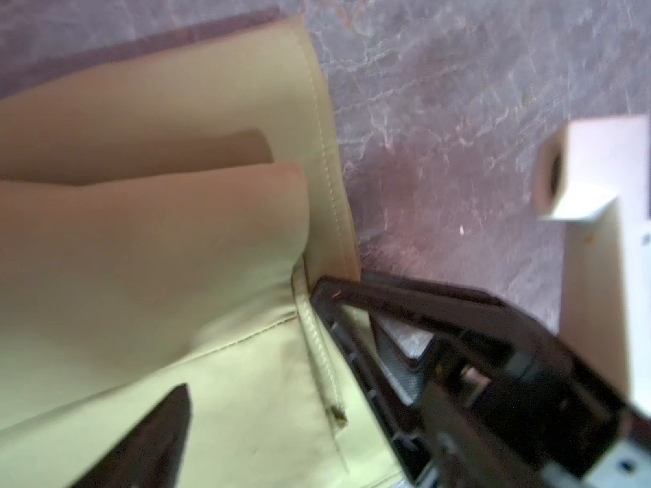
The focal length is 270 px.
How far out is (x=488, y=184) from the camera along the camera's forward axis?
0.201m

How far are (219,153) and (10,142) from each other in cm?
6.6

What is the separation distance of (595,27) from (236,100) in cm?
28.4

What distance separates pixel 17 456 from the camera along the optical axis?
0.310 ft

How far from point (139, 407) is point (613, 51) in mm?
392

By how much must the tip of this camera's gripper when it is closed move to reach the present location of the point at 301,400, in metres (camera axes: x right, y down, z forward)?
(-0.004, 0.017, 0.033)

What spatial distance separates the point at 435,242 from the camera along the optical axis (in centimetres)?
18.9

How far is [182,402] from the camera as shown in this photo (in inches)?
3.44

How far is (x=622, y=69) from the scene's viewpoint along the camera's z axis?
0.799ft

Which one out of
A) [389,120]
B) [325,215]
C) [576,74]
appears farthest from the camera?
[576,74]

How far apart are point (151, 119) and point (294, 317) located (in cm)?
9.7

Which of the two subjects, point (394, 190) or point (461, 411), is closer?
point (461, 411)

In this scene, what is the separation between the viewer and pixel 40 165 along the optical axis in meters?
0.087

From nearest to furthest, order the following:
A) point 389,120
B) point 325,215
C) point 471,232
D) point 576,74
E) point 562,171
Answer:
1. point 562,171
2. point 325,215
3. point 389,120
4. point 471,232
5. point 576,74

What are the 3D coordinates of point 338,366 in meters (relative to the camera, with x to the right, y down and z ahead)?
(0.006, 0.057, 0.140)

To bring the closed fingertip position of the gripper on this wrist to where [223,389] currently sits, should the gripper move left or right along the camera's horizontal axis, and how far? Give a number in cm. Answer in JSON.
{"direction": "left", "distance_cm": 3.8}

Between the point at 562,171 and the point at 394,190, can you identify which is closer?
the point at 562,171

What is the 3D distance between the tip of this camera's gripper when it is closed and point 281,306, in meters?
0.043

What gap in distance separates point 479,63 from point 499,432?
193 mm

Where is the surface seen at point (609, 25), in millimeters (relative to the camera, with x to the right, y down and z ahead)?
(220, -159, 229)

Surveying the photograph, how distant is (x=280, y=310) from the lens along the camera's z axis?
0.128 metres

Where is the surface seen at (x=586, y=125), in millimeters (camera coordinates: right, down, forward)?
(86, -37, 97)

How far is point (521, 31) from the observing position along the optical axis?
19.3 cm

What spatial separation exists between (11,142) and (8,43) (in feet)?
0.135

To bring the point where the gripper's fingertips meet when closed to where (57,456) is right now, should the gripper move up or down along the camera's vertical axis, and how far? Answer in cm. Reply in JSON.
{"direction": "down", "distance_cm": 2.6}

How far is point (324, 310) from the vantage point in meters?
0.127

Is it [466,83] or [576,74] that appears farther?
[576,74]
